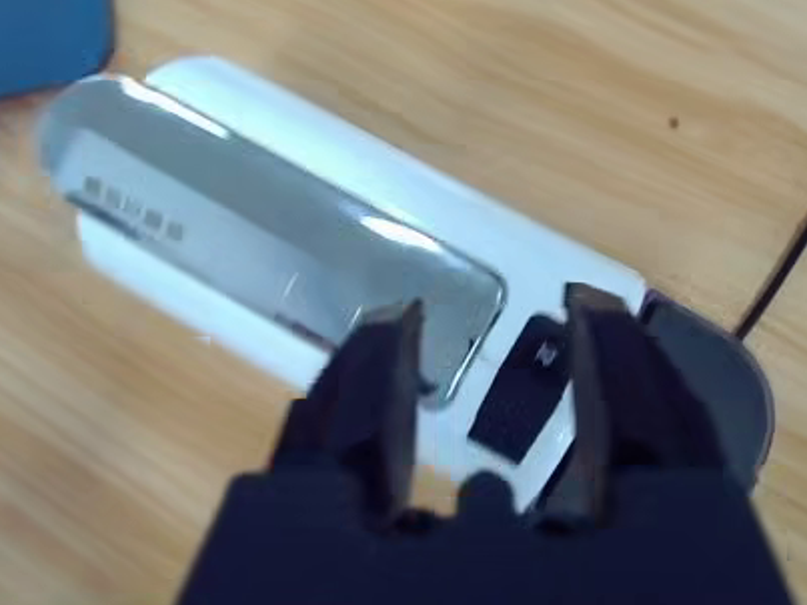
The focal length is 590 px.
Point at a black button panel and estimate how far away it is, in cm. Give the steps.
Pixel: (523, 389)
Edge pixels: (497, 371), (557, 403)
Size in pixels = √((557 − 497)² + (403 − 371)²) = 68 px
Actual size ≈ 2.1 cm
Depth = focal length × actual size ÷ size in pixels = 590 × 2.1 ÷ 68 = 18.2 cm
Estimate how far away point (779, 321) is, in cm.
38.7
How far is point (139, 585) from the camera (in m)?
0.437
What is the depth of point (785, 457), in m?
0.387
